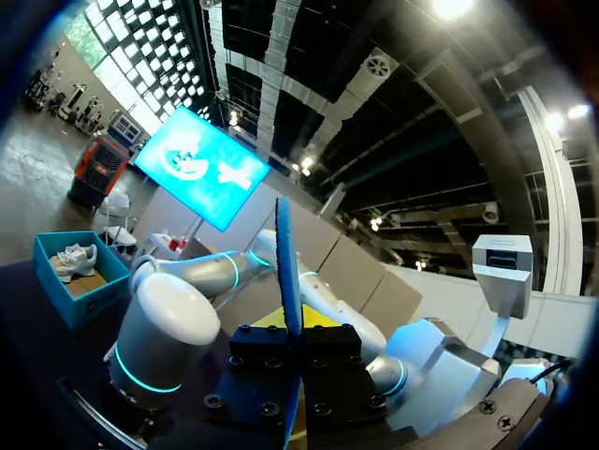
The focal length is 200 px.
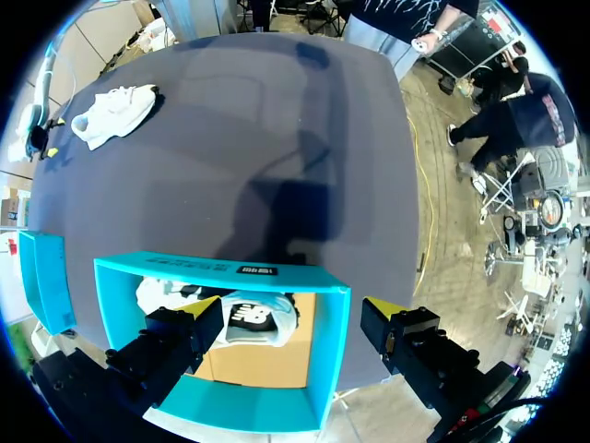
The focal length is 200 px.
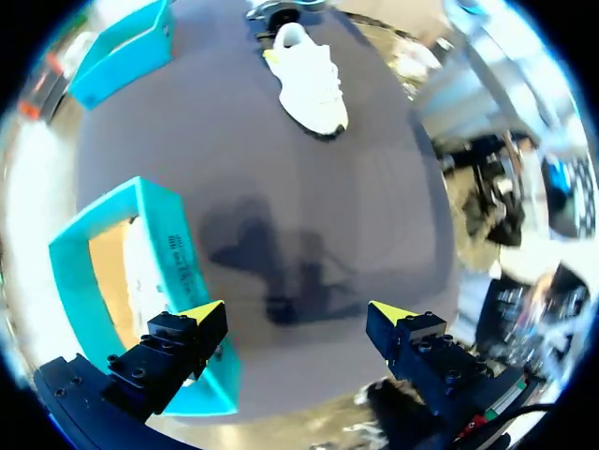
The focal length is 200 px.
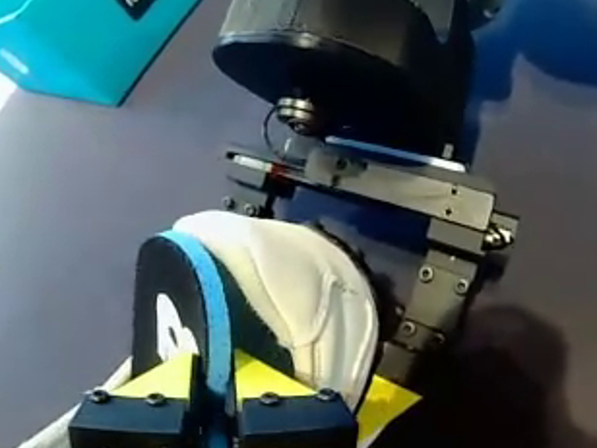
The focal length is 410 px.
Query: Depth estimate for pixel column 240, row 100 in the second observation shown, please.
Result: Its depth is about 35 cm.
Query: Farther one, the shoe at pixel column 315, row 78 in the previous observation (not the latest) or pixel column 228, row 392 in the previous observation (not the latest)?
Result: The more distant is the shoe at pixel column 315, row 78 in the previous observation (not the latest).
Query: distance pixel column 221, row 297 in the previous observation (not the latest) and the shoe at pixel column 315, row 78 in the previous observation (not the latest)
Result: Estimated: 44 cm.
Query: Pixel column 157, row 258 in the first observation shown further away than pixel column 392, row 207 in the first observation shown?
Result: No.
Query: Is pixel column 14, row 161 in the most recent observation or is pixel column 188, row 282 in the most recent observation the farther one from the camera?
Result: Pixel column 14, row 161 in the most recent observation, it's more distant.
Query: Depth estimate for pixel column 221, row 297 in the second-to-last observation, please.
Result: Approximately 33 cm.
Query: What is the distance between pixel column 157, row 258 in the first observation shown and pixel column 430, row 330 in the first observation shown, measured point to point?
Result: Just about 259 cm.
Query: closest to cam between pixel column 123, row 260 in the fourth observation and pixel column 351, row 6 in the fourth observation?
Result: Pixel column 351, row 6 in the fourth observation is the nearer one.
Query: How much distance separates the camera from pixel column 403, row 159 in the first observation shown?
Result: Roughly 442 cm from the viewpoint.
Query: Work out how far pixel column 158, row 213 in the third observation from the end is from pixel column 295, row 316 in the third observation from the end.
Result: Close to 32 cm.
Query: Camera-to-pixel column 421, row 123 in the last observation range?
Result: It's 12 cm away.
